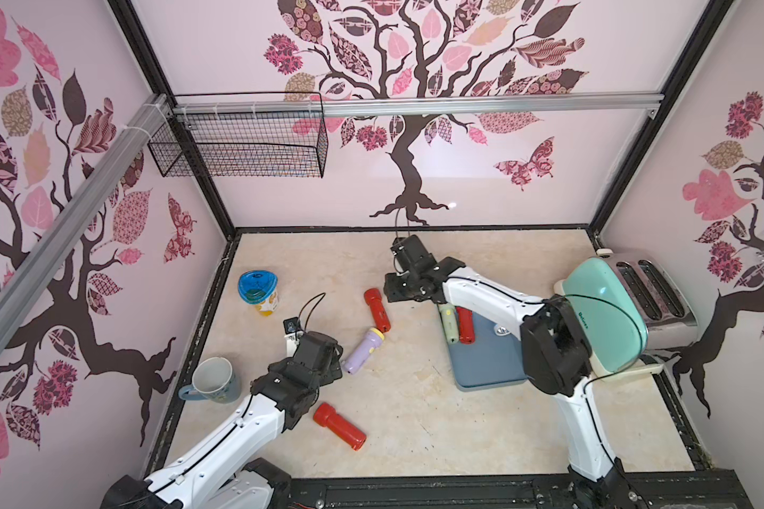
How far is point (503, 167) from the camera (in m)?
1.140
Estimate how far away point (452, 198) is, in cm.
122.3
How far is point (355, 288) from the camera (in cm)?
109.2
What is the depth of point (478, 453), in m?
0.821
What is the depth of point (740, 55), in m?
0.834
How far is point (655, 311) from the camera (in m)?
0.834
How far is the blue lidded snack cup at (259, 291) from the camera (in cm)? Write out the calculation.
True size ≈ 12.0 cm
Edges: (259, 268), (259, 314)
Apparent size = 314 − 268 = 46 px
Focal length ≈ 390 px
Distance = focal length × true size ÷ apparent size = 390 × 12.0 ÷ 46 = 101.7 cm
